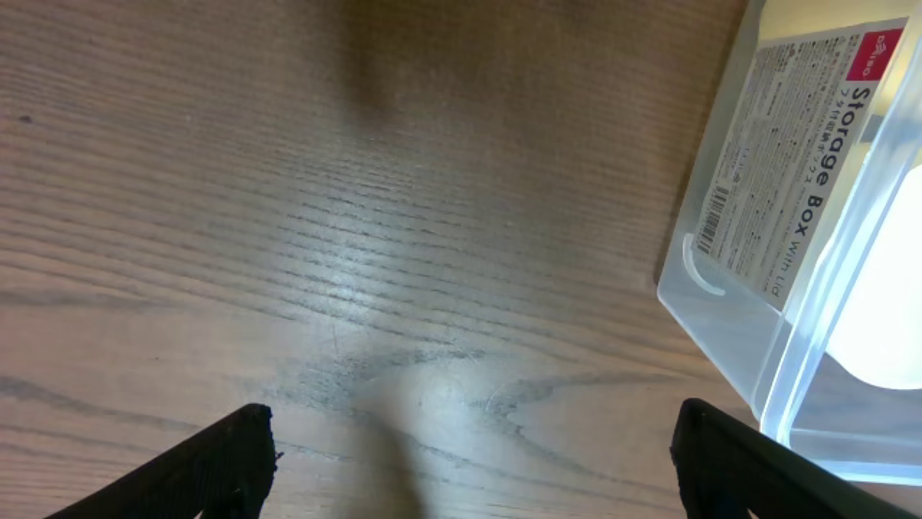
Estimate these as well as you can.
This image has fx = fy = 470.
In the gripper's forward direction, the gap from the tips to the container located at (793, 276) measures 52 millimeters.
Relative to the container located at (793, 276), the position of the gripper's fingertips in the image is lower.
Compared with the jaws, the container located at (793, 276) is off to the right.
